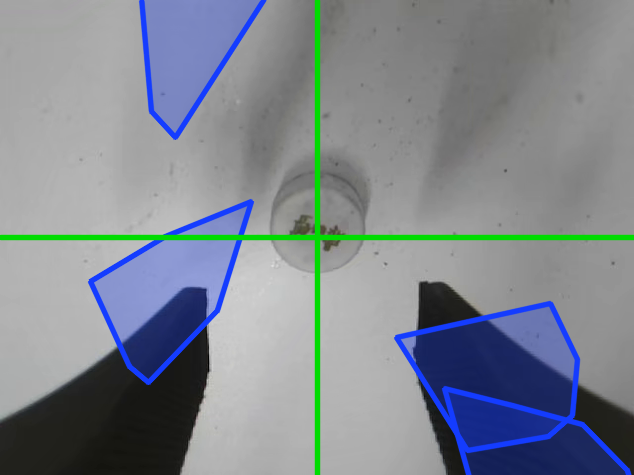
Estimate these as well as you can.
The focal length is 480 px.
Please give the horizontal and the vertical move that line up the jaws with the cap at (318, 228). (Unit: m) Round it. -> right by 0.00 metres; up by 0.01 metres
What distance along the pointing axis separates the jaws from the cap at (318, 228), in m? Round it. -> 0.04 metres
